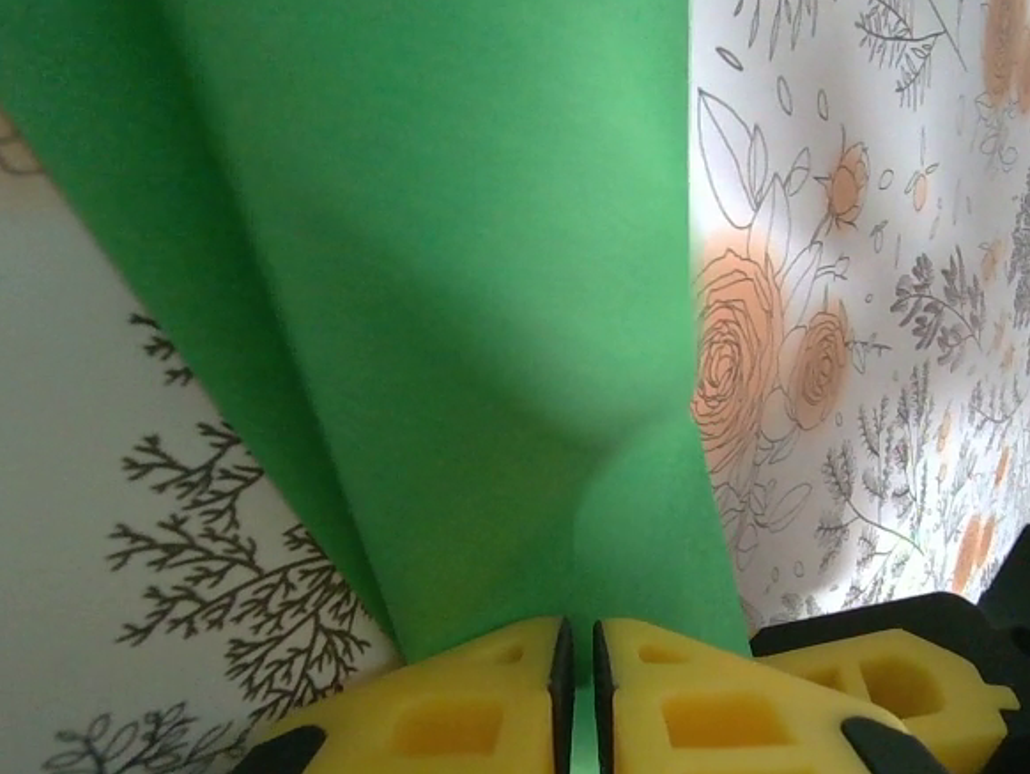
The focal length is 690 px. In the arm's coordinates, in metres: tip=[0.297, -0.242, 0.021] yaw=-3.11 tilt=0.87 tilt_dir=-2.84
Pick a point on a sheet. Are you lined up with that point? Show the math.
Sheet: pixel (441, 289)
Where the gripper would land if it went straight down: (548, 631)
Error right in the picture ~ -0.020 m
Error up in the picture ~ 0.050 m
Picture right, in the arm's axes = (cos(yaw), sin(yaw)) = (cos(-3.11), sin(-3.11)) = (-1.000, -0.032)
Picture up, in the arm's axes = (-sin(yaw), cos(yaw)) = (0.032, -1.000)
Move = error right * picture right + error up * picture up = -0.020 * (-1.000, -0.032) + 0.050 * (0.032, -1.000) = (0.022, -0.049) m
Goal = tip + move = (0.297, -0.242) + (0.022, -0.049) = (0.319, -0.291) m
Length of the move = sqrt(0.022**2 + (-0.049)**2) = 0.054 m
Lined up (within 0.02 m)? 0.054 >= 0.02, so no
